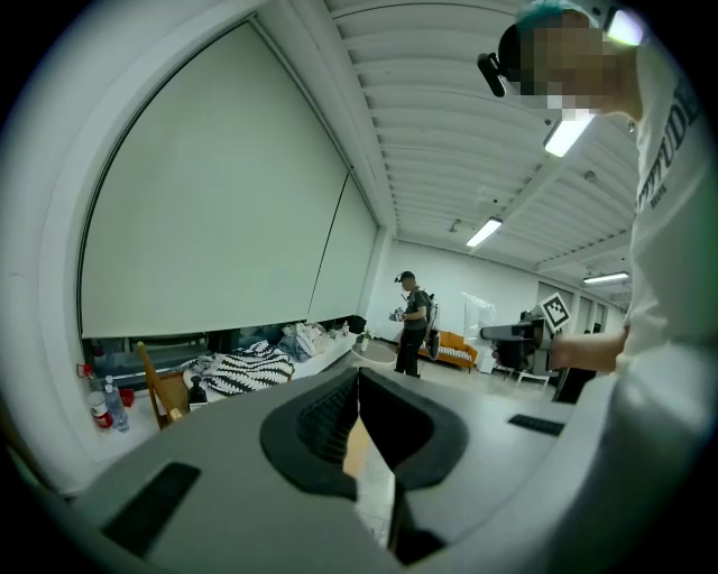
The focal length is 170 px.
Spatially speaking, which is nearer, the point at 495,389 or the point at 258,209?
the point at 258,209

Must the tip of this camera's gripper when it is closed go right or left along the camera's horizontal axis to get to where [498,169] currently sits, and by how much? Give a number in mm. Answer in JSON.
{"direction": "right", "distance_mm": 1616}

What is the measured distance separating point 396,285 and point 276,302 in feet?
10.759

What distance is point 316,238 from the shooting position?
162.1 centimetres

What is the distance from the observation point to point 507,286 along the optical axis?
3.547m

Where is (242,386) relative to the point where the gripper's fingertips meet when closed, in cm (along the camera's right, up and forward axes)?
(-47.7, -35.0, 43.4)

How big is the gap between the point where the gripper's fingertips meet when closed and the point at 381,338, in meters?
4.262

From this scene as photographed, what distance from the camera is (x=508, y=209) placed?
73.57 inches

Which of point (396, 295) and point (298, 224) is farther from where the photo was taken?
point (396, 295)

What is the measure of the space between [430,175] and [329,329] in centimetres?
271.0

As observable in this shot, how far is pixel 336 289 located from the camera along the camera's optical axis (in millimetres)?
2323

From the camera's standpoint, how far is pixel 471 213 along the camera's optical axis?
250.0 centimetres

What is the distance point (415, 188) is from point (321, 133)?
1.742m

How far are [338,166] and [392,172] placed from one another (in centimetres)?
97.9

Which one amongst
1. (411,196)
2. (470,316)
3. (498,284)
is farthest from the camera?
(498,284)

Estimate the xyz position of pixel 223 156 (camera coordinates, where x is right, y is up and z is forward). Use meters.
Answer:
(-0.710, 0.683, 0.610)

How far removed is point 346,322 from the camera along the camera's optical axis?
2.927 m

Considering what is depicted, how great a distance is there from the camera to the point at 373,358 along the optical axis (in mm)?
2032

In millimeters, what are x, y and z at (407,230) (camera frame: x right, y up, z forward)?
(1243, 1440, 4136)

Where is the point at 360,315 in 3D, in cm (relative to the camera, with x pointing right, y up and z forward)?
(2.8, -60.3, 343.3)

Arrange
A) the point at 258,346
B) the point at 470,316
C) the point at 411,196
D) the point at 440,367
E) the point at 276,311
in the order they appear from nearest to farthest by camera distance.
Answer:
the point at 470,316 → the point at 258,346 → the point at 276,311 → the point at 411,196 → the point at 440,367

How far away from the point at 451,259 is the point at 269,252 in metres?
4.150

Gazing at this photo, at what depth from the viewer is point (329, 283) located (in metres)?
2.092

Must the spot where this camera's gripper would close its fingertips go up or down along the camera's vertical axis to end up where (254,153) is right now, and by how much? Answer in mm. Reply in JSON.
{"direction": "up", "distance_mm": 855}

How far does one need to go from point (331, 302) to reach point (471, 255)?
3729 millimetres

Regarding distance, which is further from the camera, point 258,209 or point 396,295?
point 396,295

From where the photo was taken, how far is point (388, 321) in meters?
4.131
